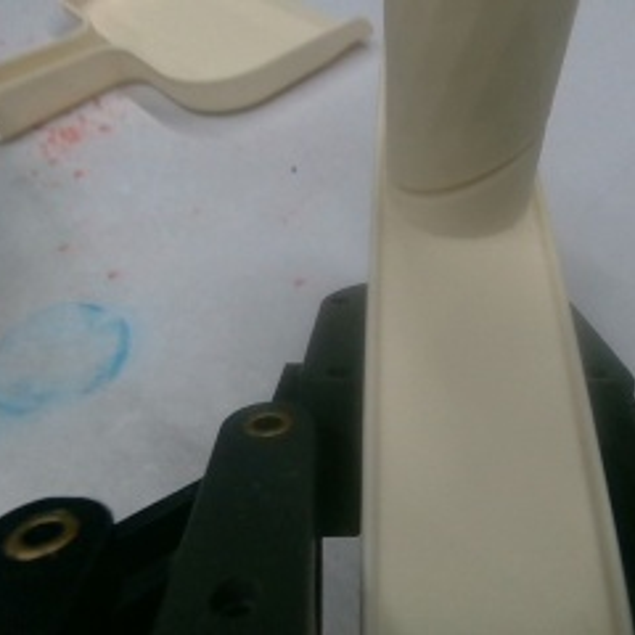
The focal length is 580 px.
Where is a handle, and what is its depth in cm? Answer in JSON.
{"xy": [1, 99], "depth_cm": 25.8}
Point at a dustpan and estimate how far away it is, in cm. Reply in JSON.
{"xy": [220, 51], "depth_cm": 30.3}
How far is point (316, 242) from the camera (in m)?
0.220
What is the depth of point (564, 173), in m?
0.235
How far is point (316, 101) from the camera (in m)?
0.275
